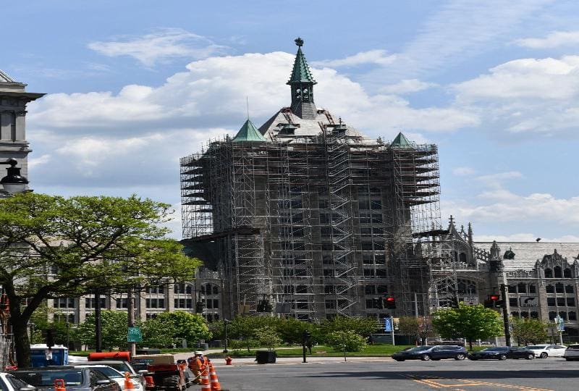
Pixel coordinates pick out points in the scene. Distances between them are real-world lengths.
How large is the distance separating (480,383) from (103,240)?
67.5ft

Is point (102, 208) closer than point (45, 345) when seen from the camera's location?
Yes

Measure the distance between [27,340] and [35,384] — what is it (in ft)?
71.4

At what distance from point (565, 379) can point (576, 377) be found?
214 cm

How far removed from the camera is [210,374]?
3775 centimetres

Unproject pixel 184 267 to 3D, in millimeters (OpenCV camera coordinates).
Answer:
(-5596, 3827, 53406)

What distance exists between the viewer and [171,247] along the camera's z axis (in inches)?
2115

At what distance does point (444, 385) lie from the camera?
128 ft

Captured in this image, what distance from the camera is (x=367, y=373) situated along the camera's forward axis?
55.9 meters

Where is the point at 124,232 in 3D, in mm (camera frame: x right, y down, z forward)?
(-8366, 1849, 50844)

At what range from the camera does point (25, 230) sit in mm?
50344

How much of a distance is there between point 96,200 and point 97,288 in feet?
17.4

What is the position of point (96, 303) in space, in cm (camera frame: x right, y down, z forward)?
(-1123, 626, 5850)

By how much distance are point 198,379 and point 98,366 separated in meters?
15.2

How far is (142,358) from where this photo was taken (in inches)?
2121

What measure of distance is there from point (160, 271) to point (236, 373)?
12.0 meters

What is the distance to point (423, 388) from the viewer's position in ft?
123

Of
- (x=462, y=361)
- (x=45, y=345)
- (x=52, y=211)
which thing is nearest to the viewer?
(x=52, y=211)

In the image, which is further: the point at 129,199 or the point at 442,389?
the point at 129,199

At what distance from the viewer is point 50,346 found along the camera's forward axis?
56.0 metres

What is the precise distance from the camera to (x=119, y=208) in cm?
5097

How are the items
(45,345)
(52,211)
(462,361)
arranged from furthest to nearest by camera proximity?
(462,361) → (45,345) → (52,211)

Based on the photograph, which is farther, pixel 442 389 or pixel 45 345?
pixel 45 345
